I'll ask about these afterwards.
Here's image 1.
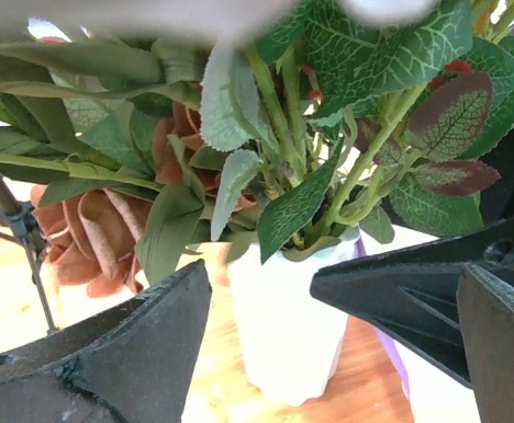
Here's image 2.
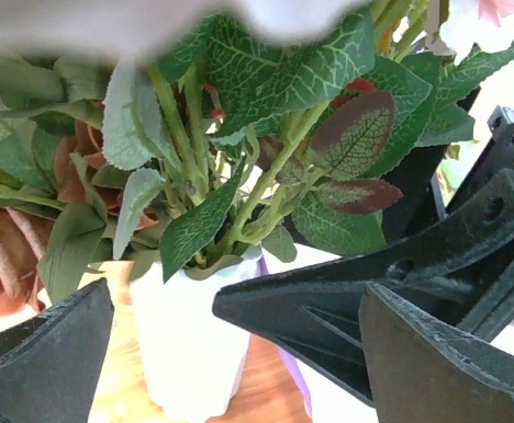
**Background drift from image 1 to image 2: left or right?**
left

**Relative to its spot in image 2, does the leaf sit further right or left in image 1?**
right

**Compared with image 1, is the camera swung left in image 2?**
no

